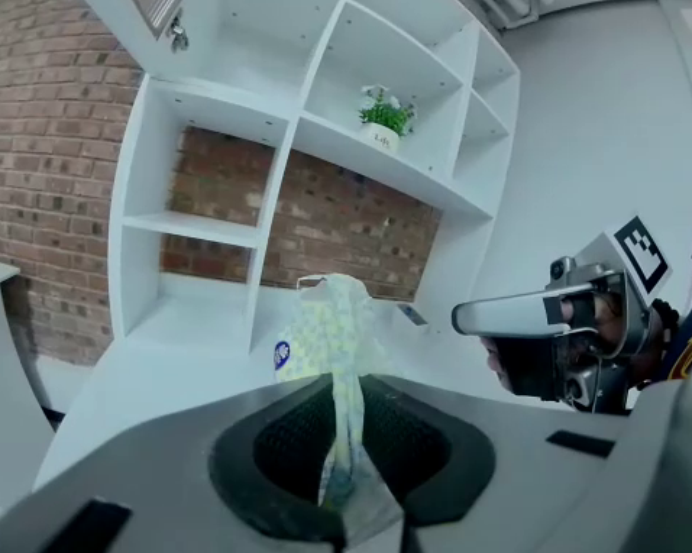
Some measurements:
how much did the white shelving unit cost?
i can't tell its price from a photo.
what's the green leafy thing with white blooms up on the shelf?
a potted plant
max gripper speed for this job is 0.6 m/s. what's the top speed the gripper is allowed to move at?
the gripper's max speed is 0.6 m/s.
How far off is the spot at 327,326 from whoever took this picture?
~12.1 cm
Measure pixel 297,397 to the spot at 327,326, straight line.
~4.4 cm
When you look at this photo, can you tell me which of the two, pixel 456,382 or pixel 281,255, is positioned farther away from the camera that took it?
pixel 281,255
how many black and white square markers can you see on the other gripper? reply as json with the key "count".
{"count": 1}
